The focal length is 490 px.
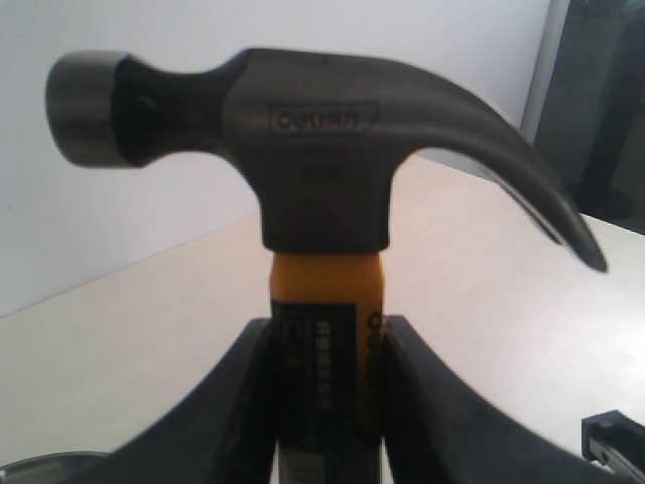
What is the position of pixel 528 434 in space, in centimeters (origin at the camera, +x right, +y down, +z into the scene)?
(2.9, 3.0, 6.9)

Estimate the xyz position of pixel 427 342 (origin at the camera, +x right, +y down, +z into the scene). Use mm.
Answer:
(118, 135, 548)

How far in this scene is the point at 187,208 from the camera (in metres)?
0.692

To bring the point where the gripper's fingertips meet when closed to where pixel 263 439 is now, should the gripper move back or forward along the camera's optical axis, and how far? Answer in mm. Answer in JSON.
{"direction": "back", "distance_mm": 27}

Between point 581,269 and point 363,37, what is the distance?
474 millimetres

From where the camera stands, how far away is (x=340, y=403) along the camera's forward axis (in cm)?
10.3

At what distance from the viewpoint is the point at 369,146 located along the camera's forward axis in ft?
0.287

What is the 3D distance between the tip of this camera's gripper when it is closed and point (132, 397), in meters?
0.419

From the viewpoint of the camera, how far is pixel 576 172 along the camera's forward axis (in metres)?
2.065

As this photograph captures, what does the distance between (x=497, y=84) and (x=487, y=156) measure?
1225 mm

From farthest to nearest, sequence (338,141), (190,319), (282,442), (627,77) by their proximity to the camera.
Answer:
(627,77) → (190,319) → (282,442) → (338,141)

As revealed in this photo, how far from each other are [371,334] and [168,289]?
1.840 ft

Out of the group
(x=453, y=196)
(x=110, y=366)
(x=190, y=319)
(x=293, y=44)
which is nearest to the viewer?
(x=110, y=366)

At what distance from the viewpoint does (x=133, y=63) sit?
91 mm

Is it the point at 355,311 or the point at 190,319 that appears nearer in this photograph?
the point at 355,311

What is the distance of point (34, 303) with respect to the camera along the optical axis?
58.7cm

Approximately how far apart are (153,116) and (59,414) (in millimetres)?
462

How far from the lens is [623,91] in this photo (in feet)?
5.952

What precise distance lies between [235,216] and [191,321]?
0.230 m

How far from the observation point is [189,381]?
0.493m

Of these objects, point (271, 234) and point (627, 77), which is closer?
point (271, 234)

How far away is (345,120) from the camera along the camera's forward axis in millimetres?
86

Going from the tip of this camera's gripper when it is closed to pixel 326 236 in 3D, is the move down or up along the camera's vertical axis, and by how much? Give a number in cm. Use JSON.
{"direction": "up", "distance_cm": 2.9}

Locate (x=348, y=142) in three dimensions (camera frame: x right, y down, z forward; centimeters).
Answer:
(0.5, -1.4, 8.7)

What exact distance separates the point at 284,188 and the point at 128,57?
0.121ft

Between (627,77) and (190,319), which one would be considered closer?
(190,319)

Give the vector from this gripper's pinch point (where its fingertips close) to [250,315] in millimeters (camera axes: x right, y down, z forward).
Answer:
(-84, 80, 464)
